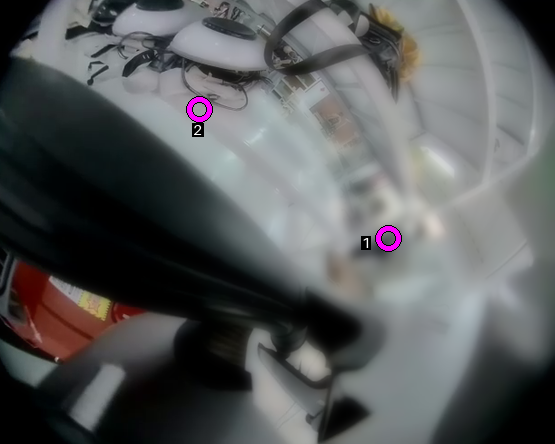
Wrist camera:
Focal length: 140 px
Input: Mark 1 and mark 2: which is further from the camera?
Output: mark 1
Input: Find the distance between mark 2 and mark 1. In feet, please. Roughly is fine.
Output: roughly 11 feet
